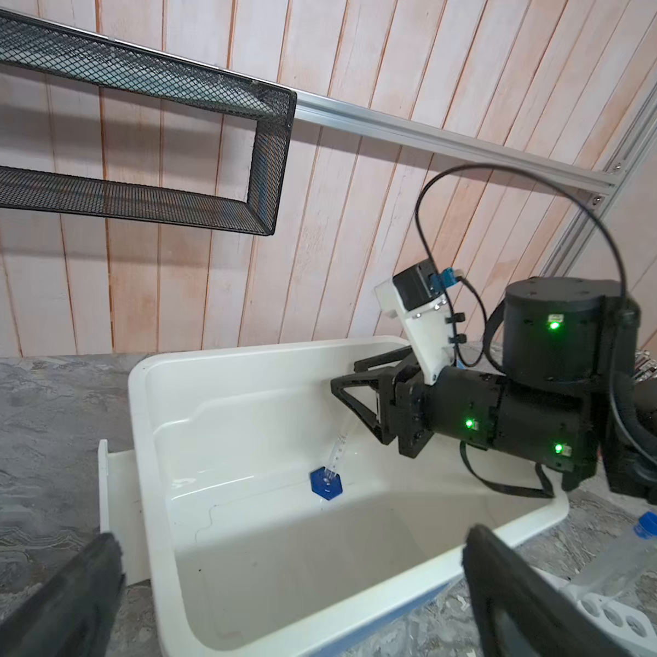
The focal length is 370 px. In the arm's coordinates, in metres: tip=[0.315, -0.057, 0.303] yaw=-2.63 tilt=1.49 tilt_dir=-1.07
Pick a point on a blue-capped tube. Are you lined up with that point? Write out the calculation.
Blue-capped tube: at (629, 557)
Going straight down, the gripper lands: below the picture
Error right in the picture ≈ 0.343 m
Error up in the picture ≈ 0.129 m
Picture right, in the arm's axes = (cos(yaw), sin(yaw)) = (cos(-2.63), sin(-2.63)) = (-0.872, -0.490)
Picture up, in the arm's axes = (-sin(yaw), cos(yaw)) = (0.490, -0.872)
Move = error right × picture right + error up × picture up = 0.343 × (-0.872, -0.490) + 0.129 × (0.490, -0.872) = (-0.236, -0.281) m
New position = tip + move = (0.315, -0.057) + (-0.236, -0.281) = (0.079, -0.338) m
Distance to move = √((-0.236)² + (-0.281)²) = 0.367 m
Lined up (within 0.02 m)? 0.367 ≥ 0.02, so no
